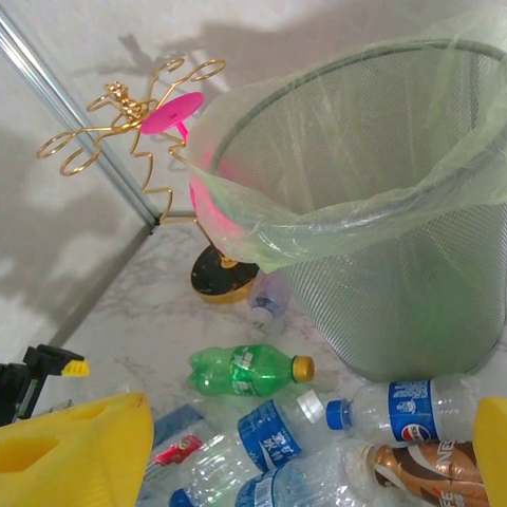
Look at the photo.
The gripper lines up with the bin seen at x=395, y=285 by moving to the right.
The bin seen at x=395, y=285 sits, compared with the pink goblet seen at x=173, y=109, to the right in the photo.
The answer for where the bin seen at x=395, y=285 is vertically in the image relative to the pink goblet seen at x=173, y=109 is down.
